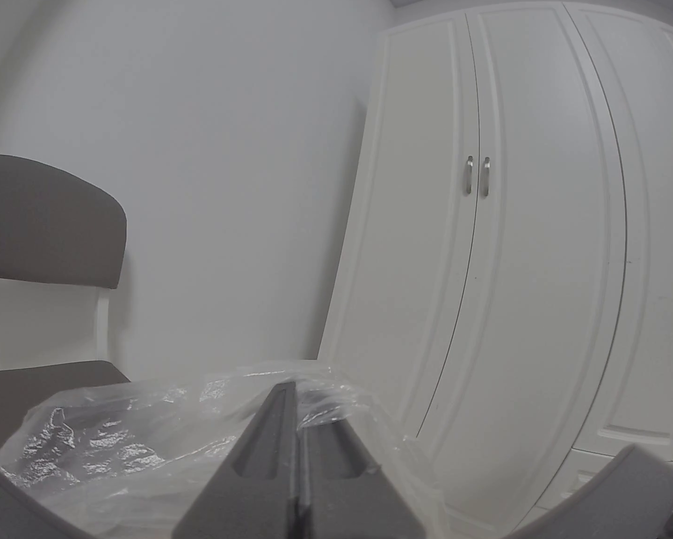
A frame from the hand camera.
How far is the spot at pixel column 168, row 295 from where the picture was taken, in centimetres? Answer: Roughly 56.2cm.
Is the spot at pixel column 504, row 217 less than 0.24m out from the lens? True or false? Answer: False.
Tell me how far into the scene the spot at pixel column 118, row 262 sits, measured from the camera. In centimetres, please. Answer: Roughly 37.4cm.
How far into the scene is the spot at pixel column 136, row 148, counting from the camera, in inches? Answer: Roughly 16.5in.
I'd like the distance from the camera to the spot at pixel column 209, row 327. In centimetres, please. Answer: Roughly 68.6cm.
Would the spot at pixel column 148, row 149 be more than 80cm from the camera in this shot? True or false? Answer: False.
